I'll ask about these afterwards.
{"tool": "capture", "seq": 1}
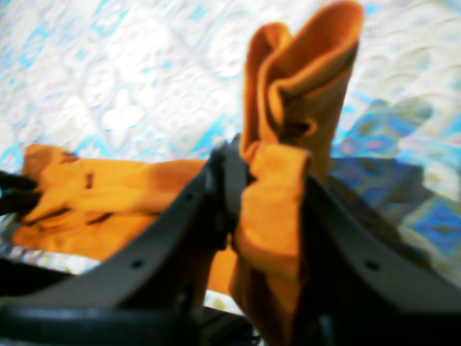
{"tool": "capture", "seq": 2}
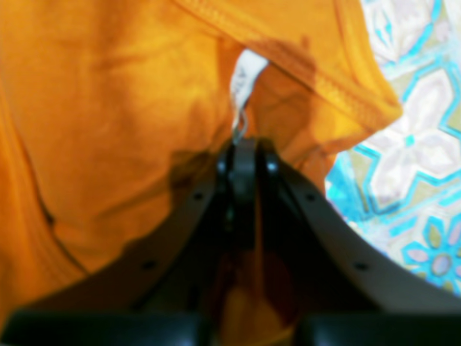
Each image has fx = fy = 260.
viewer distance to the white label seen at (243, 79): 4.9 inches
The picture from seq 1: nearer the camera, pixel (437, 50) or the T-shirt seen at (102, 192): pixel (437, 50)
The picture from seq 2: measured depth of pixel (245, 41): 4.7 inches
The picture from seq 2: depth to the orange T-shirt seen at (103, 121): 4.6 inches
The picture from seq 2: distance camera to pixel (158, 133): 4.8 inches
